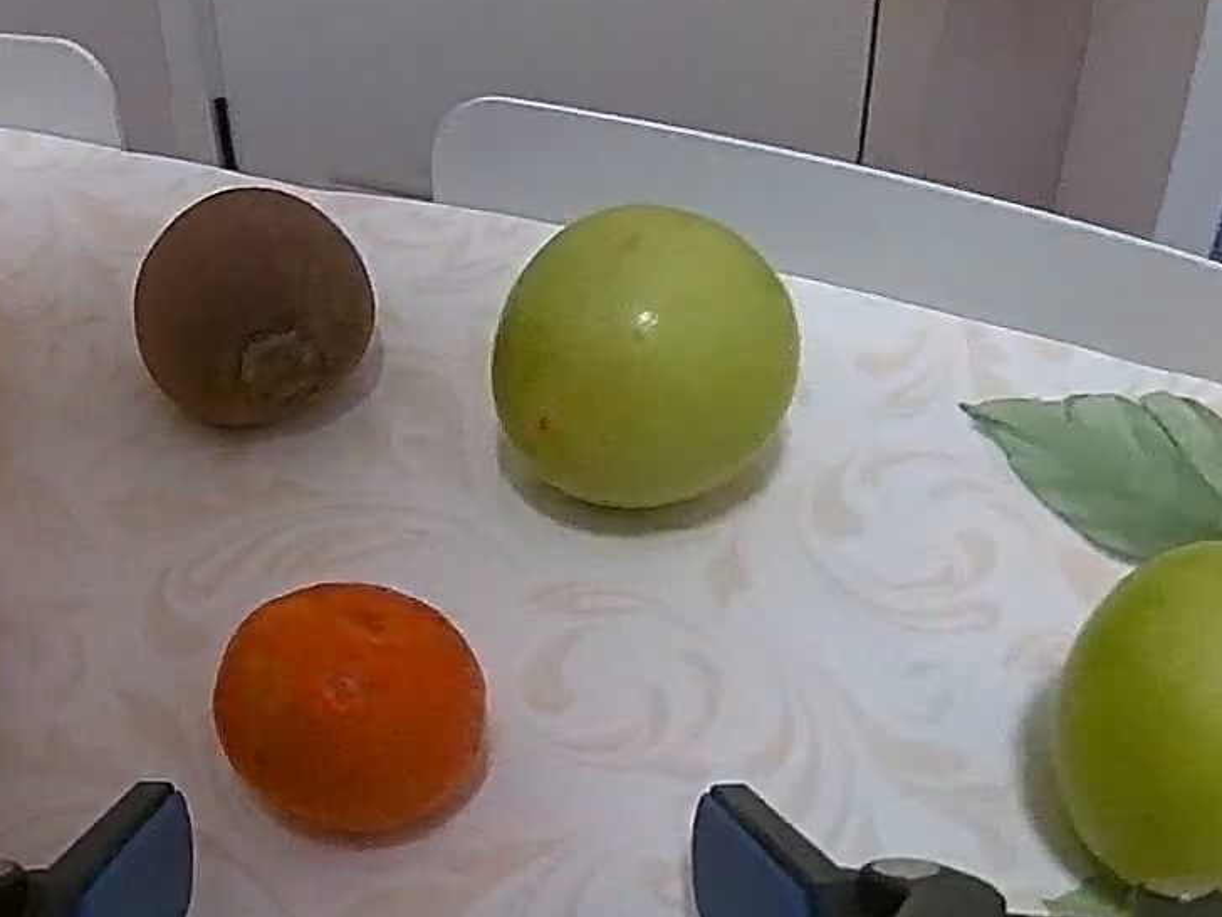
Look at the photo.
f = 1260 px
Would choosing the kiwi near (252, 294) be an error if the request was for whichever of the kiwi near (252, 294) and the green fruit near (645, 355) is further right in the image?
A) yes
B) no
A
A cursor meant for the green fruit near (645, 355) was placed on the big orange near (346, 696) by mistake. Which direction, as seen in this photo, corrects it: right or left?
A) right
B) left
A
If the image were flipped top to bottom before planning, on which side, right or left, would the big orange near (346, 696) appear?
A) right
B) left
B
